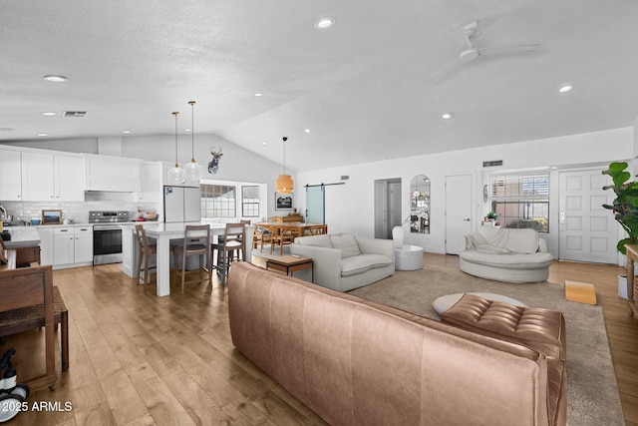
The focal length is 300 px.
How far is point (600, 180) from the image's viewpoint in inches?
233

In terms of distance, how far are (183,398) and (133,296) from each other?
267 centimetres

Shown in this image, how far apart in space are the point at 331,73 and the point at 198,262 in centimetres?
392

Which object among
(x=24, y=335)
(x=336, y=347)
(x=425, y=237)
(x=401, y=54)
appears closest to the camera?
(x=336, y=347)

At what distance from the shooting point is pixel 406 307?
3555 mm

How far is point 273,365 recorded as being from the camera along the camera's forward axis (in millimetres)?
1992

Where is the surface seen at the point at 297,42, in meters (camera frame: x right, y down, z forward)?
(-0.21, -1.65, 2.88)

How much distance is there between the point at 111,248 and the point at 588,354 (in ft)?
24.5

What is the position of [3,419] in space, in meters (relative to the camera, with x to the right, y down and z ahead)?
(-1.74, 1.14, 1.64)

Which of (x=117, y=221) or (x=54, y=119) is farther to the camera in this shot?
(x=117, y=221)

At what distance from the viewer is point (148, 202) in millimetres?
6984

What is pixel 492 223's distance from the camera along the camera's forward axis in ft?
22.0

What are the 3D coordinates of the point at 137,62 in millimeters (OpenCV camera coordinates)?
(-1709, -1414, 2795)

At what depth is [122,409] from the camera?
177cm

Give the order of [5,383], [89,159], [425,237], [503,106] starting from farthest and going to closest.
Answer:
[425,237], [89,159], [503,106], [5,383]

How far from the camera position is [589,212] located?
6023mm

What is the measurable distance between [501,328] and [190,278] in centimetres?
443

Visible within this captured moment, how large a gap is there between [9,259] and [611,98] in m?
7.50

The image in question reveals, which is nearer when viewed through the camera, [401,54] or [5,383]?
[5,383]

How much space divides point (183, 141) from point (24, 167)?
131 inches

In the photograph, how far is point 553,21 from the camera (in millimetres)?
3221

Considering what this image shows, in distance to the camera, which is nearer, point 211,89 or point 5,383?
point 5,383

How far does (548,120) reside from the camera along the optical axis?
210 inches
